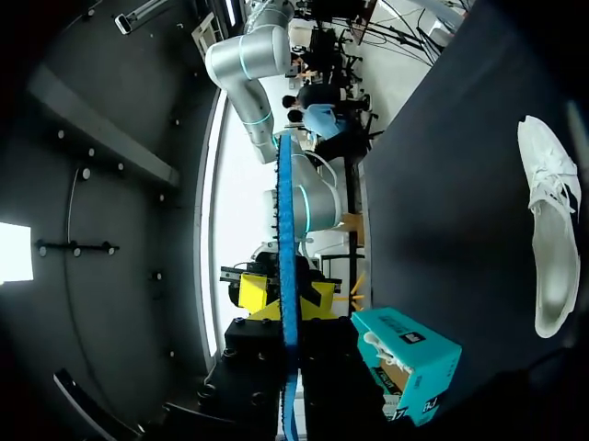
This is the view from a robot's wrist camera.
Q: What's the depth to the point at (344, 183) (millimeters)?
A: The distance from the camera to the point at (344, 183) is 3386 mm.
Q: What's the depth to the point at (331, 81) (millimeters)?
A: The distance from the camera to the point at (331, 81) is 2538 mm.
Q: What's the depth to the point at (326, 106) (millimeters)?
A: The distance from the camera to the point at (326, 106) is 2193 mm.
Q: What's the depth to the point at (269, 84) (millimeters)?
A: The distance from the camera to the point at (269, 84) is 3563 mm.
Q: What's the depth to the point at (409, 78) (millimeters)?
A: The distance from the camera to the point at (409, 78) is 1211 mm.
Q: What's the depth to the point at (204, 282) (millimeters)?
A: The distance from the camera to the point at (204, 282) is 2784 mm.
